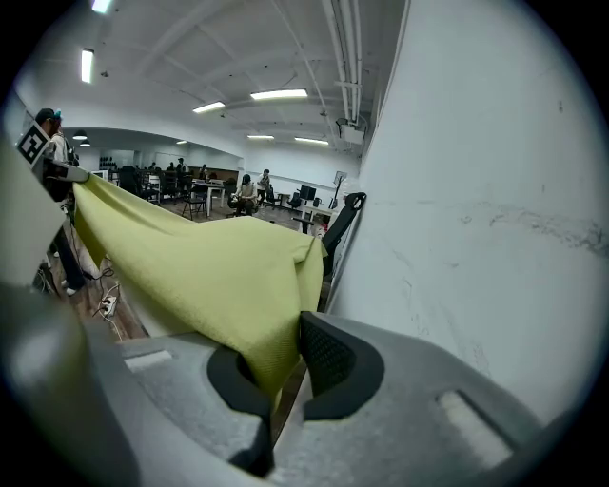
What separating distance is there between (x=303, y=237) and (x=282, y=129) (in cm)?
569.2

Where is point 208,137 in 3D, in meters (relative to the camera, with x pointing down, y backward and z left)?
(-4.053, -4.271, 3.698)

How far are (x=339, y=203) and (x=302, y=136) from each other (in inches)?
176.55

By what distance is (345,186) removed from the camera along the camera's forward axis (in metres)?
1.881

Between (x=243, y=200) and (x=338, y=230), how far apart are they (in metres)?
2.763

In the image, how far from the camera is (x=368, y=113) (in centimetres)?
267.2

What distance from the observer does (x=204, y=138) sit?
4110mm

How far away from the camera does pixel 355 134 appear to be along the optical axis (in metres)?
3.077

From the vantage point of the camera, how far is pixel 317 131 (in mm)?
4299

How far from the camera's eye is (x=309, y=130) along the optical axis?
14.280 feet

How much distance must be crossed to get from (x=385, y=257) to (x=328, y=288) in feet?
4.930

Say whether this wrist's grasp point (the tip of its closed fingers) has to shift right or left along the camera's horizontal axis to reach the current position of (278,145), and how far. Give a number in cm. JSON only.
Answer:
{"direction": "left", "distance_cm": 107.7}

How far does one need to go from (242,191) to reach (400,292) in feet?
12.216

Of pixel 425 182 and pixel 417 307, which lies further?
pixel 425 182

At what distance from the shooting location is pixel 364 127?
9.130 feet

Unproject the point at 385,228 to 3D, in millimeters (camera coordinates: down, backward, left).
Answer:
(-37, -401, -251)

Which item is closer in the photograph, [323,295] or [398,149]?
[398,149]

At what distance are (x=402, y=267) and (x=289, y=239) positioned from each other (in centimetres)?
60.4

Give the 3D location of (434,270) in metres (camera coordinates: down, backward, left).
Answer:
(0.037, -0.139, -0.162)

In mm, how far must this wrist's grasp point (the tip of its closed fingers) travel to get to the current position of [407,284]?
190

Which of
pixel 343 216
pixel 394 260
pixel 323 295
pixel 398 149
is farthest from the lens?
pixel 323 295

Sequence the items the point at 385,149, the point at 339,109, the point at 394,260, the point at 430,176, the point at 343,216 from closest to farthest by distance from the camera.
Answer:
1. the point at 430,176
2. the point at 394,260
3. the point at 385,149
4. the point at 343,216
5. the point at 339,109

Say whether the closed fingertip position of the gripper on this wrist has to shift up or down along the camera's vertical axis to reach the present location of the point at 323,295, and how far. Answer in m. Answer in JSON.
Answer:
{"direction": "down", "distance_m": 0.570}

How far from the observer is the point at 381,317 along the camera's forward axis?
0.235 metres

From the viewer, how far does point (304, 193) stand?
5.086 metres

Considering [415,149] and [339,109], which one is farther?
[339,109]

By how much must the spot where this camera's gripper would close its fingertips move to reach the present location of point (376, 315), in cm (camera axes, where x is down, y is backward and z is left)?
(10.1, -15.2, -15.8)
